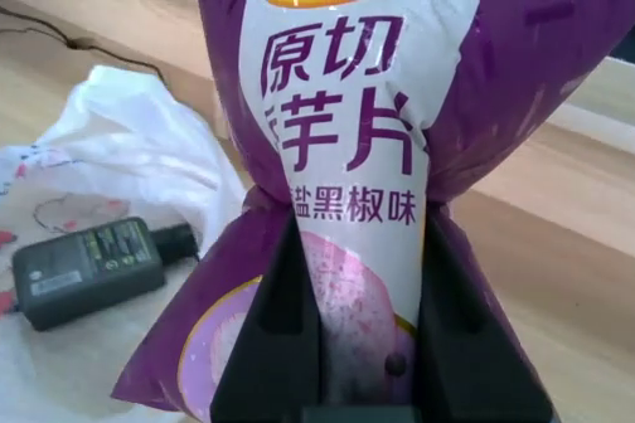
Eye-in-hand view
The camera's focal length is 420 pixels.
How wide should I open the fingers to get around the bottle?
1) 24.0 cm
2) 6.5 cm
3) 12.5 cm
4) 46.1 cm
2
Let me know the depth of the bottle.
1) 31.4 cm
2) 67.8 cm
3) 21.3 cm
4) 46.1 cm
1
